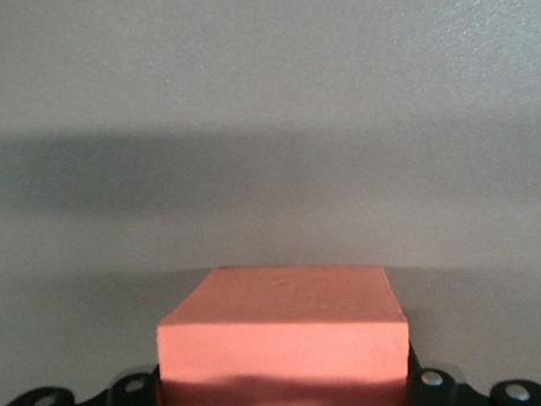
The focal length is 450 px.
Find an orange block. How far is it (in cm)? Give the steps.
Location: (280, 355)
Endpoints: (159, 355), (407, 355)
Apparent size = 407 − 159 = 248 px
Real size ≈ 6.0 cm
Distance from the camera = focal length × real size ÷ apparent size = 450 × 6.0 ÷ 248 = 10.9 cm
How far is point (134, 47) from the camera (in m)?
0.16
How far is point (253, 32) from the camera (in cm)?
15.3
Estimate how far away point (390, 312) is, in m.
0.12
